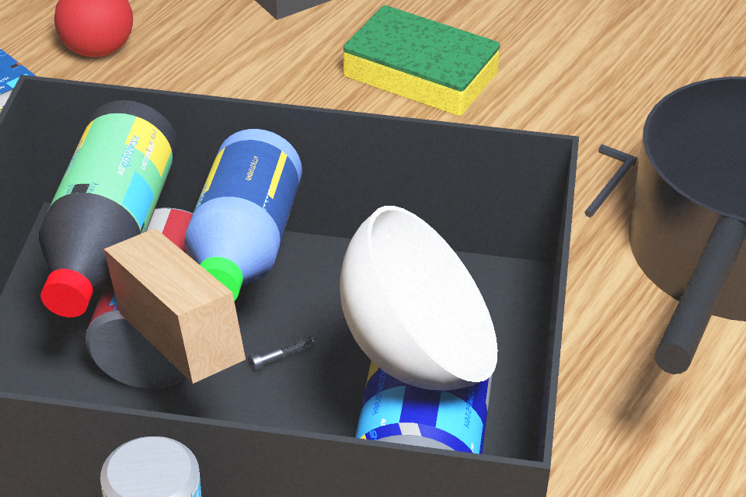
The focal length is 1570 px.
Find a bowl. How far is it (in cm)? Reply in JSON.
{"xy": [420, 301], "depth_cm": 99.7}
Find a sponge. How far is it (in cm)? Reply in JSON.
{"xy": [421, 60], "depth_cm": 130.1}
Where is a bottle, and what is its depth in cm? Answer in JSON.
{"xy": [103, 199], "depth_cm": 101.7}
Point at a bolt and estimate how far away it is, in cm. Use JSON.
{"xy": [278, 353], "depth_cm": 107.8}
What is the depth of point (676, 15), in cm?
141.5
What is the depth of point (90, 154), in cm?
105.0
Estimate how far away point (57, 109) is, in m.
1.138
